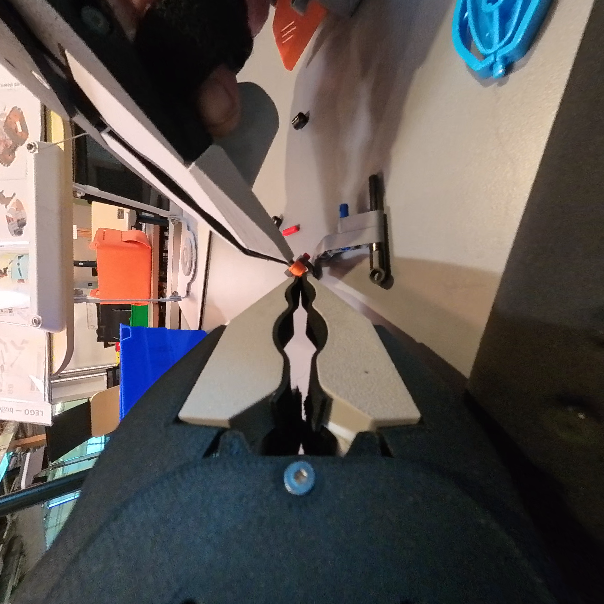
The small orange bush at [296, 268] sits 14.3 centimetres from the camera.
The camera sees the spot at pixel [329, 41] at a depth of 15.7 centimetres.
The camera sees the spot at pixel [599, 46] at a depth of 6.1 centimetres.
In camera coordinates, the spot at pixel [54, 136] has a depth of 29.3 centimetres.
